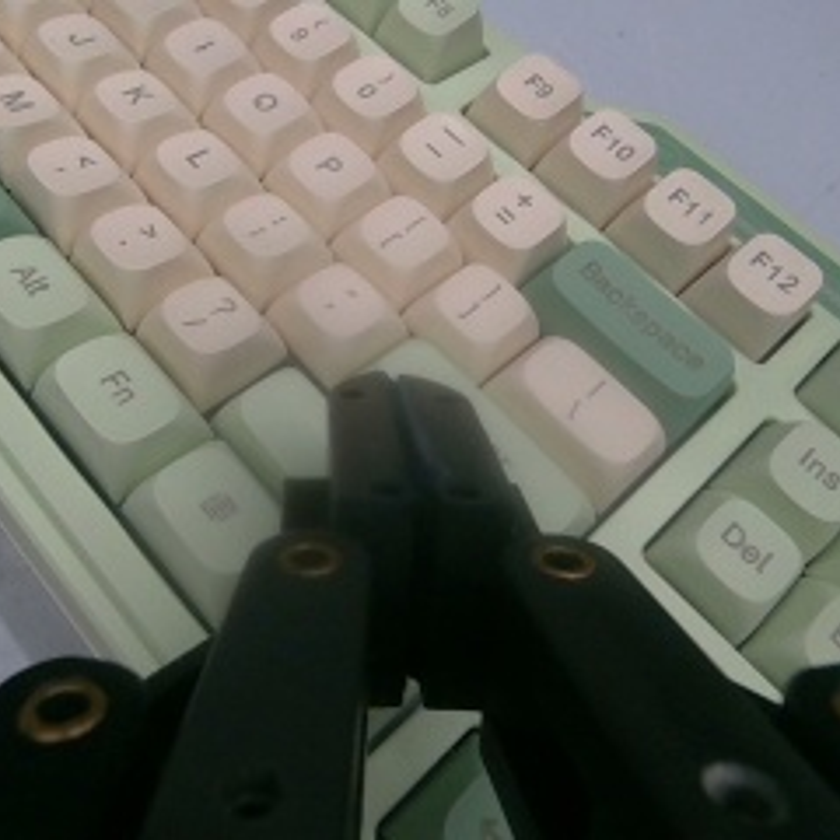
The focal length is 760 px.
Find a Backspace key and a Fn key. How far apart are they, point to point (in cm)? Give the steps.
Backspace key: pixel (635, 316), depth ≈ 12.7 cm
Fn key: pixel (117, 393), depth ≈ 10.9 cm
Gap across the image ≈ 8.3 cm
Depth gap = 12.7 - 10.9 = 1.8 cm
Total distance = sqrt(gap across the image^2 + depth gap^2) = sqrt(8.3^2 + 1.8^2) = 8.5 cm
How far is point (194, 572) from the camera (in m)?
0.101
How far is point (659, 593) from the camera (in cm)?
11.3
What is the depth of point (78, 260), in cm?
12.4
